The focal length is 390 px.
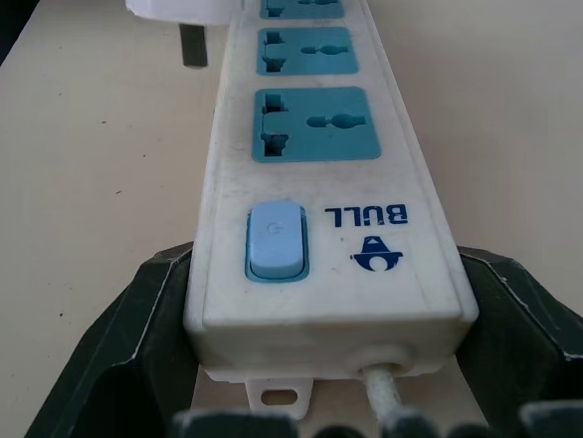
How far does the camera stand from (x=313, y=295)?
7.1cm

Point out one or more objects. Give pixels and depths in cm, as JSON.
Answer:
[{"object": "power strip", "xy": [325, 168], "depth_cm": 9.0}]

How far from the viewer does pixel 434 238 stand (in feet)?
0.257

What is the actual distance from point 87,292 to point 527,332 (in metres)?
0.107

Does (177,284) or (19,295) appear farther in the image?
(19,295)

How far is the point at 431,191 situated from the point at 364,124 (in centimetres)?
2.6

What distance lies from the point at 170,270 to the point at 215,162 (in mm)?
31

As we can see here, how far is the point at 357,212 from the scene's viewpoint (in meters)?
0.082

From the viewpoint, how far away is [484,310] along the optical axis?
0.072 metres

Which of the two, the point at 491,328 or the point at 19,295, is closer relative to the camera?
the point at 491,328

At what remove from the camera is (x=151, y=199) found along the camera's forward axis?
133 mm

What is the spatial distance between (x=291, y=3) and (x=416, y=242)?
0.111 m

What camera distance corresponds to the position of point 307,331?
0.229 ft

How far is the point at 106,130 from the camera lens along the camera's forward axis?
0.154 metres

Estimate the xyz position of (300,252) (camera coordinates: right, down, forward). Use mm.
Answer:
(2, 6, 74)

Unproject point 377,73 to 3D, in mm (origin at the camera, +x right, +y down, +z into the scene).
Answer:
(26, -44, 117)

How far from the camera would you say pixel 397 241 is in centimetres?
7.8

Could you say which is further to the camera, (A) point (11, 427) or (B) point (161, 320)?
(A) point (11, 427)
